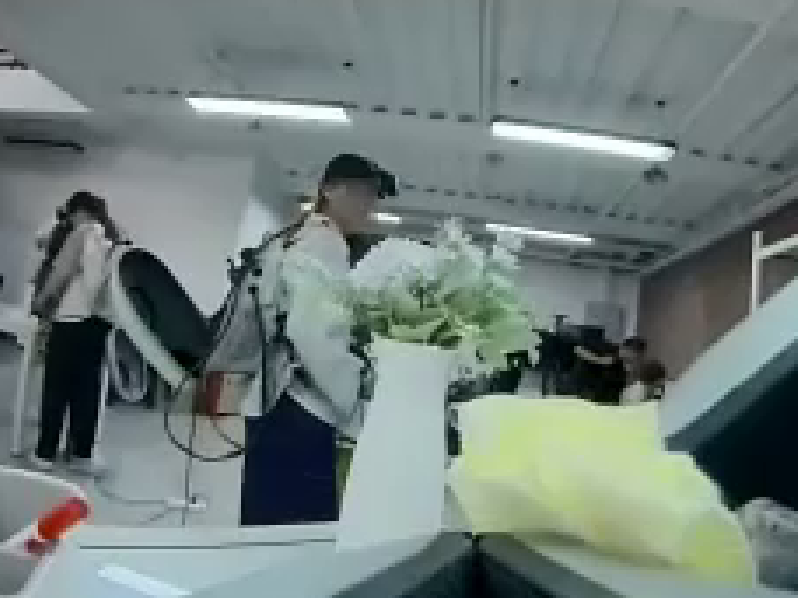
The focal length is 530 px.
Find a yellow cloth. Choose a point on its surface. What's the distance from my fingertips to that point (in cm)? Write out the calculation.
Where the fingertips would meet: pixel (512, 519), depth ≈ 11.0 cm
Yellow cloth: pixel (579, 470), depth ≈ 8.6 cm
Ahead = object depth − fingertip depth = 8.6 − 11.0 = -2.4 cm
Right of the fingertips ≈ 0.9 cm
Down from the fingertips ≈ -2.0 cm
Distance = √(ahead² + right² + down²) = √((-2.4)² + 0.9² + (-2.0)²) = 3.3 cm
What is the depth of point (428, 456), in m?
0.46
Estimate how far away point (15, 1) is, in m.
2.84
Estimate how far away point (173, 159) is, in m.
4.50
